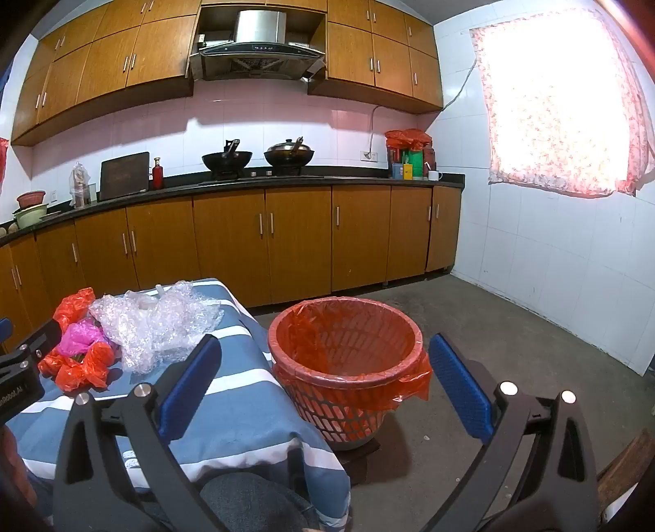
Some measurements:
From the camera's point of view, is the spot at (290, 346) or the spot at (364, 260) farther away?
the spot at (364, 260)
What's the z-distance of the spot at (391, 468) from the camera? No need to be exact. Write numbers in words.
two feet
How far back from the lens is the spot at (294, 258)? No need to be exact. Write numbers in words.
five feet
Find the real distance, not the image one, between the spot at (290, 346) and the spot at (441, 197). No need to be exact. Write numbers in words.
five feet
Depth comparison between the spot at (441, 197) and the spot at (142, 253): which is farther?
the spot at (441, 197)
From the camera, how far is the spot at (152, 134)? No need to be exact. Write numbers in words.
four feet
